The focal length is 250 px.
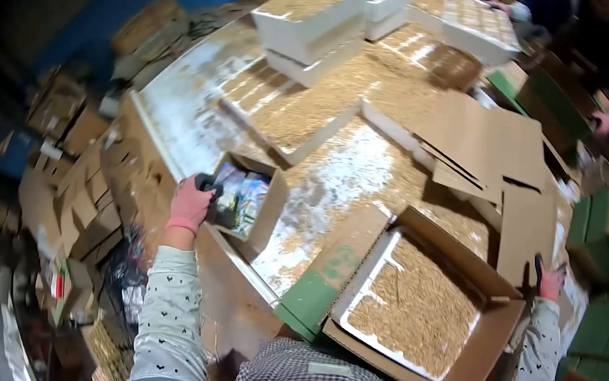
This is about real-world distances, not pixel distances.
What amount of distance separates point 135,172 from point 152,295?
77.04 inches

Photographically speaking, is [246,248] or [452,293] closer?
[452,293]

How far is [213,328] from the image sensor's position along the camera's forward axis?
1314 mm

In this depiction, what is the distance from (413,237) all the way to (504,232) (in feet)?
1.007

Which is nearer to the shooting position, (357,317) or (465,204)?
(357,317)

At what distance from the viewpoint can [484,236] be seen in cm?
50.5

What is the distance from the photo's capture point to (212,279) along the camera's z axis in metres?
1.445

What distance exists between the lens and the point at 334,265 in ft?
1.547

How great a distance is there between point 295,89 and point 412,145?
34.9cm

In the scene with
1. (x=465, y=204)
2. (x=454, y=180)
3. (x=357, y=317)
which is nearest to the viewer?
(x=357, y=317)

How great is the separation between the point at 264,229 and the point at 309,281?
164 mm

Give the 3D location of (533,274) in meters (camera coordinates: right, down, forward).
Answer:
(0.565, 0.199, 0.389)

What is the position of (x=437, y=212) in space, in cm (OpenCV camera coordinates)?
(32.5, 5.1, 54.5)

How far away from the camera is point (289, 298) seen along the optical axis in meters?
0.473

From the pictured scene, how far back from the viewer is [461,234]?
1.702ft

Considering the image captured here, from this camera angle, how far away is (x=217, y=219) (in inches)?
22.39

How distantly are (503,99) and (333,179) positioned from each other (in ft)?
2.399

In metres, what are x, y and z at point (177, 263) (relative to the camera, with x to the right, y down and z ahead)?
(-0.194, 0.106, 0.328)

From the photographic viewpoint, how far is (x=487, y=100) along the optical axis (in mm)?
669

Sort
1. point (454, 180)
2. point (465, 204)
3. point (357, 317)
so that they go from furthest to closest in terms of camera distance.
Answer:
point (465, 204) → point (454, 180) → point (357, 317)

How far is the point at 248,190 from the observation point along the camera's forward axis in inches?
22.41

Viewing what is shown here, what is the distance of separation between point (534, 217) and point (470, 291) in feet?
0.989

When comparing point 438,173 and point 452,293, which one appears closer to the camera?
point 452,293
